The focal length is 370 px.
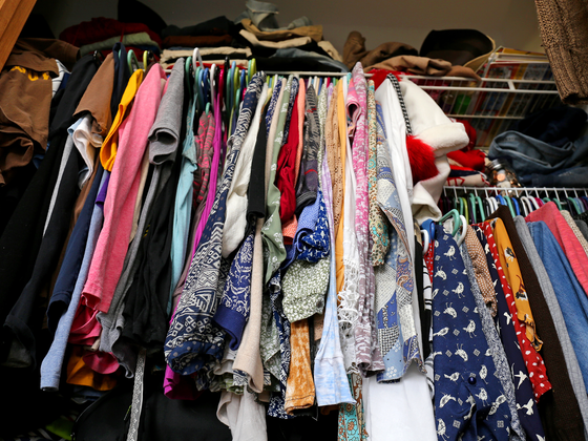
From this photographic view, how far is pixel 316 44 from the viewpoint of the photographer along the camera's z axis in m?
1.56

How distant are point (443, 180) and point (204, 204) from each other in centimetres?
65

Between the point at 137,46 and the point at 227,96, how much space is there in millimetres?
683

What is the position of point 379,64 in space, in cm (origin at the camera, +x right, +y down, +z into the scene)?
(34, -61, 143)

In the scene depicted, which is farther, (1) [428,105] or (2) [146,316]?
(1) [428,105]

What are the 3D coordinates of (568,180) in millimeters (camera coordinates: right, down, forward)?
(1001, -148, 1257)

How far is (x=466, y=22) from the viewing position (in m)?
1.85

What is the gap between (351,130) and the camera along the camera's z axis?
102 centimetres

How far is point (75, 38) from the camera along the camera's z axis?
160 centimetres

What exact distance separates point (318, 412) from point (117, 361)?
1.53 feet

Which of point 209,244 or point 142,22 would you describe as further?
point 142,22

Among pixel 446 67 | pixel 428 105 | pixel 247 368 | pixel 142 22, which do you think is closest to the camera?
pixel 247 368

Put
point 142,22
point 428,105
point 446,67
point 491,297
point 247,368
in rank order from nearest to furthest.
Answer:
point 247,368, point 491,297, point 428,105, point 446,67, point 142,22

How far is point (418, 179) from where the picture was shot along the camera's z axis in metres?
1.01

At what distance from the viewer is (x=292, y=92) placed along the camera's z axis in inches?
44.3

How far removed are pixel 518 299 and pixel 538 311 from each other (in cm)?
5

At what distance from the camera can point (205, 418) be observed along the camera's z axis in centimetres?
91

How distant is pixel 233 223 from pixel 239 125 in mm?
287

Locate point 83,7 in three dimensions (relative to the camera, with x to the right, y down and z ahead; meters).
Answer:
(-1.01, -1.03, 1.94)

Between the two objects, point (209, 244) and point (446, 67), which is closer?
point (209, 244)

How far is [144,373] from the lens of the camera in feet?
2.89

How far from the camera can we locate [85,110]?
3.31 feet

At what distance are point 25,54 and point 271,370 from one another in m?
1.13
